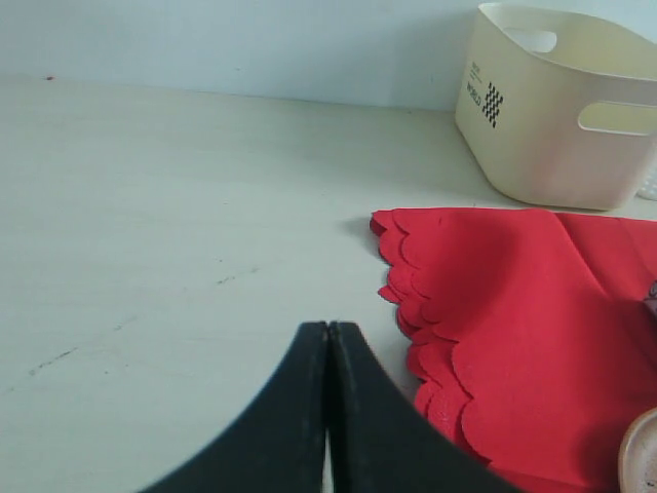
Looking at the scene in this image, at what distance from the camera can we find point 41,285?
354 millimetres

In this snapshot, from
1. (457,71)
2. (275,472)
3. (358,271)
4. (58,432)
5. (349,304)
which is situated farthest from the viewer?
(457,71)

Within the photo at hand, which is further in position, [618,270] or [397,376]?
[618,270]

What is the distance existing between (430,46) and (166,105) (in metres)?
0.332

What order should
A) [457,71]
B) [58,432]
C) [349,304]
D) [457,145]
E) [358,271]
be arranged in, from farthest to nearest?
[457,71]
[457,145]
[358,271]
[349,304]
[58,432]

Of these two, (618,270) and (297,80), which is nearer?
(618,270)

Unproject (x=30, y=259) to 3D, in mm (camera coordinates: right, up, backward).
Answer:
(-216, -26, -373)

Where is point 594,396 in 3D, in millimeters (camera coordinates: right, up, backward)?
(166, -107, -316)

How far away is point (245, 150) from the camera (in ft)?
1.773

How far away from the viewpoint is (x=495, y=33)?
0.511 meters

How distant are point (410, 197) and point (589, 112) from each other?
17.7 cm

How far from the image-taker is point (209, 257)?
39.6 centimetres

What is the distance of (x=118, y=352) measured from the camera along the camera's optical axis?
0.315 meters

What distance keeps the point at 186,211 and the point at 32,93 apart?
0.302 metres

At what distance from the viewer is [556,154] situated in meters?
0.465

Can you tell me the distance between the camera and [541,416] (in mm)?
302

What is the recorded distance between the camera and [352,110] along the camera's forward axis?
2.165ft

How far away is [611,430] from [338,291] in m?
0.191

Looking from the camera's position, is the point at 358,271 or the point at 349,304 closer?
the point at 349,304

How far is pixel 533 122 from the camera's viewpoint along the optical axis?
1.528 feet

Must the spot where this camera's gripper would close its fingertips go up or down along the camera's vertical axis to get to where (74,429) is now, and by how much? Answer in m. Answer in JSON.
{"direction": "down", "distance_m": 0.078}

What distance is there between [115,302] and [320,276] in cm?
14.7

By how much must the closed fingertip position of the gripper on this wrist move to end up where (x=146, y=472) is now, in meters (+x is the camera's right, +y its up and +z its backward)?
(-0.093, -0.094, -0.139)

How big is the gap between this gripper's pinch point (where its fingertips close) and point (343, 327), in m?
0.011

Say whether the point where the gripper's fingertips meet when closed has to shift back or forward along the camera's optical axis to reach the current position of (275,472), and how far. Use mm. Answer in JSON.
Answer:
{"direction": "back", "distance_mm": 58}

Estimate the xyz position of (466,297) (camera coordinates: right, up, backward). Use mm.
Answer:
(104, -54, -375)

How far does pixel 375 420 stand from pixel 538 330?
31.4cm
